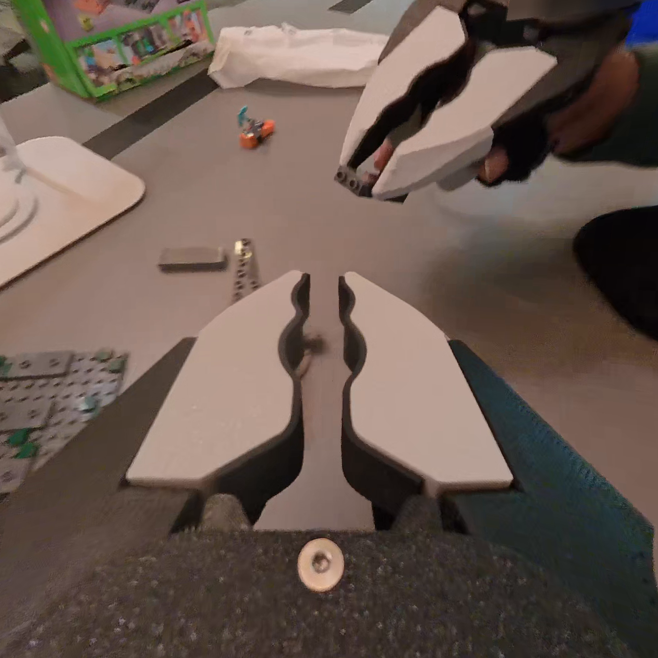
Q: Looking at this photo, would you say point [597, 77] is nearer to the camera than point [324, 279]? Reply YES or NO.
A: YES.
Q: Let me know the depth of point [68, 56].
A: Close to 15.0 inches.
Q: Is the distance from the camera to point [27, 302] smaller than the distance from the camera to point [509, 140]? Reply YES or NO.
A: NO.
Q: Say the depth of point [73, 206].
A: 12.4 inches or so.
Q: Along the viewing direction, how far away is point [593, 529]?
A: Roughly 2.4 inches from the viewpoint.
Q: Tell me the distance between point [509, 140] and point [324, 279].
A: Around 5.9 inches, point to point.
